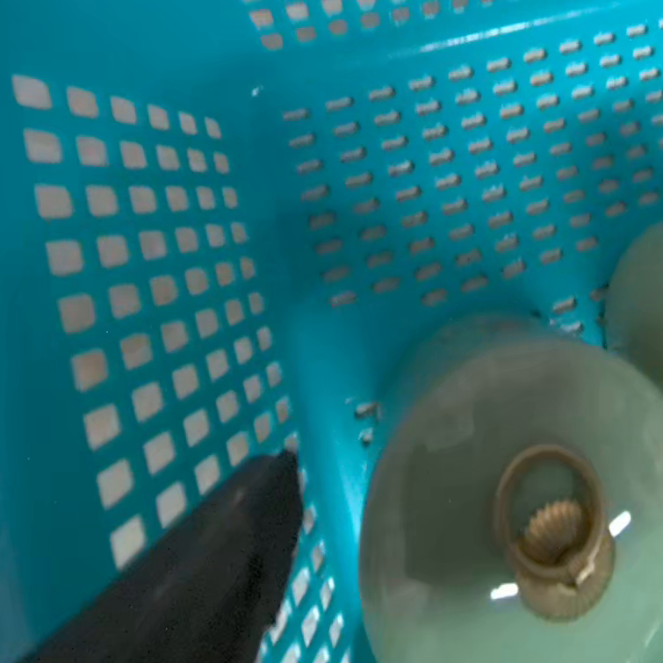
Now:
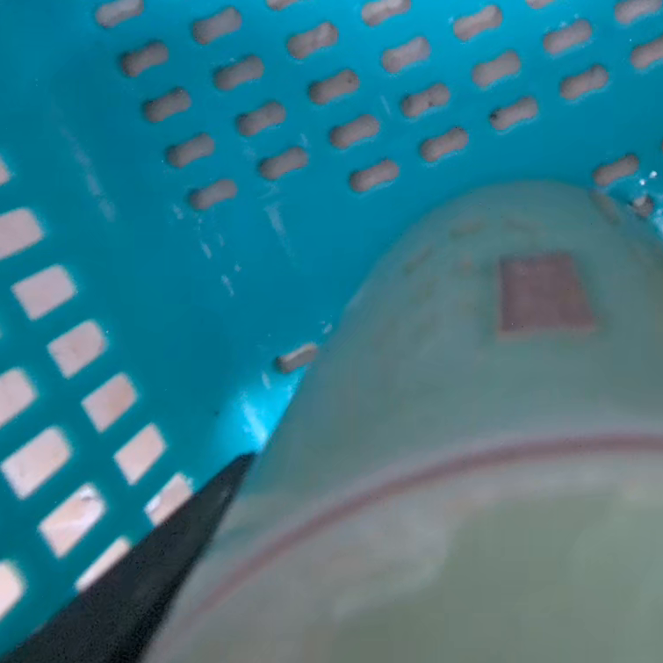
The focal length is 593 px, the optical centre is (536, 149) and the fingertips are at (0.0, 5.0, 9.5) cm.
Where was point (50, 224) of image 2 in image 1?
[266, 303]
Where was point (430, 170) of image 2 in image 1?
[464, 297]
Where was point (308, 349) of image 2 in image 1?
[374, 407]
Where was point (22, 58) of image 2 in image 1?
[267, 212]
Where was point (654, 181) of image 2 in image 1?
[583, 313]
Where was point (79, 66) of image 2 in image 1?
[290, 219]
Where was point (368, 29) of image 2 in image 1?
[444, 217]
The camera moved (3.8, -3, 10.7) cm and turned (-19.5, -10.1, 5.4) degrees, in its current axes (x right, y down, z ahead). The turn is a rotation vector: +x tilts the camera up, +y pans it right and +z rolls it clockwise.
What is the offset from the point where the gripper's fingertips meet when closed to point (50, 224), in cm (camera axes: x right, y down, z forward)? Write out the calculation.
Match in image 1: (266, 303)
Lens distortion: small
Without the rotation = (266, 303) rotated by (19.5, 10.1, -5.4) degrees = (396, 112)
Shift in x = 396 - 50 = 346 px
Pixels from centre = 396 - 536 = -140 px
Depth = (focal length * move right - pixels from centre * move ahead) / shift = (593 * 3.8 - (-140) * 10.7) / 346 = (2253.4 - (-1498)) / 346 = 3751.4 / 346 = 10.8 cm
Right of the camera = (x - centre x) * depth / focal length = (50 - 536) * 10.8 / 593 = -8.9 cm
Down from the camera = (y - centre y) * depth / focal length = (224 - 149) * 10.8 / 593 = 1.4 cm
From the fingertips = (right, down, depth) - fingertips = (-8.9, 1.4, 10.8) - (0.0, 5.0, 9.5) = (-8.9, -3.6, 1.3) cm
Would closing now pinch that exact spot? no
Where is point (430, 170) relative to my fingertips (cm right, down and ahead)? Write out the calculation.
Match in image 1: (464, 297)
Lens distortion: small
Without the rotation = (464, 297) rotated by (19.5, 10.1, -5.4) degrees = (575, 93)
Shift in x = 575 - 430 = 145 px
Pixels from centre = 575 - 536 = 39 px
Depth = (focal length * move right - pixels from centre * move ahead) / shift = (593 * 3.8 - 39 * 10.7) / 145 = (2253.4 - 417.3) / 145 = 1836.1 / 145 = 12.7 cm
Right of the camera = (x - centre x) * depth / focal length = (430 - 536) * 12.7 / 593 = -2.3 cm
Down from the camera = (y - centre y) * depth / focal length = (170 - 149) * 12.7 / 593 = 0.4 cm
From the fingertips = (right, down, depth) - fingertips = (-2.3, 0.4, 12.7) - (0.0, 5.0, 9.5) = (-2.3, -4.6, 3.2) cm
Would closing now pinch that exact spot? no
